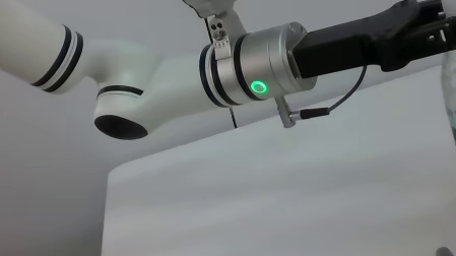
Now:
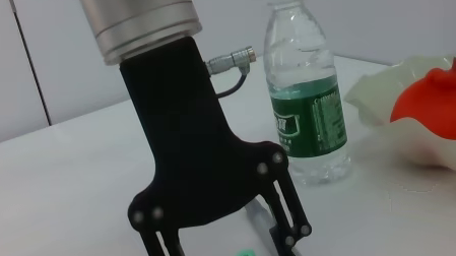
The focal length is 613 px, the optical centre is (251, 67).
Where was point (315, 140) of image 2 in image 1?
out of view
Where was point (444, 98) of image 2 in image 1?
out of view
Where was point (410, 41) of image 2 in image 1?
out of view
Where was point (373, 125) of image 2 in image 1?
out of view
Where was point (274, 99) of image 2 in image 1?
out of view
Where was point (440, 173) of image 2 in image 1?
out of view
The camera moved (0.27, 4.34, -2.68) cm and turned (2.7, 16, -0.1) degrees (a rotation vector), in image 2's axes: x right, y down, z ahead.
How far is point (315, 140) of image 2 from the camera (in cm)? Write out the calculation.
Match in image 1: out of view, so can't triangulate
Estimated depth: about 51.1 cm
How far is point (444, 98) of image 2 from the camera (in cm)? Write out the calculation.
Match in image 1: out of view, so can't triangulate
Estimated depth: about 50.6 cm
